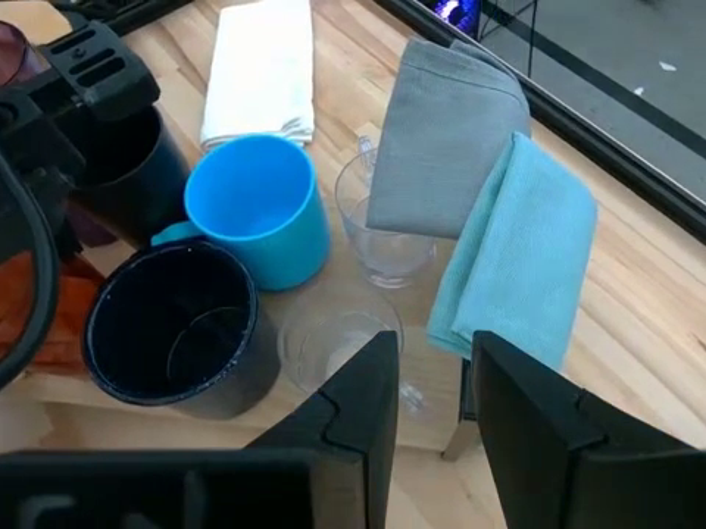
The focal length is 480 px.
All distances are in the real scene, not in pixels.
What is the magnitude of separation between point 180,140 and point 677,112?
1742 millimetres

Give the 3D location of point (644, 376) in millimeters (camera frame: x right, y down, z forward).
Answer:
(241, 93, 369)

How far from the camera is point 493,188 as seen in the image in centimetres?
24.0

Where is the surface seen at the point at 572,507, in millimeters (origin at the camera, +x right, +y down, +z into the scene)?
(29, 32, 59)

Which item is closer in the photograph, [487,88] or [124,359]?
[487,88]

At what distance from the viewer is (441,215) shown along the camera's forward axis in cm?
24.7

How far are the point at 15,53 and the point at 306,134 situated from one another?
0.25 metres

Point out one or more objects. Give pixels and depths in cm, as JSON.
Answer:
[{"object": "bright blue mug", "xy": [256, 207], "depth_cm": 38.4}, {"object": "dark navy mug", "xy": [172, 326], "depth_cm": 36.8}]

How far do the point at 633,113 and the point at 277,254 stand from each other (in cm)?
172.1

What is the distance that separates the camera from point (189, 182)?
330 mm

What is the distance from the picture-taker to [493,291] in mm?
212

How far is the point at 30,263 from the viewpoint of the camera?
0.965 ft

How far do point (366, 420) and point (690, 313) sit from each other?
44.4cm

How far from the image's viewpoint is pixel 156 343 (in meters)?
0.36

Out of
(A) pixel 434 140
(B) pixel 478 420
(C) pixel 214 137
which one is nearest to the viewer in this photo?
(B) pixel 478 420

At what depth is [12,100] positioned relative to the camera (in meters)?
0.20

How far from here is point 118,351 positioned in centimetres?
31.1

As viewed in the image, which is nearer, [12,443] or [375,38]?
[12,443]
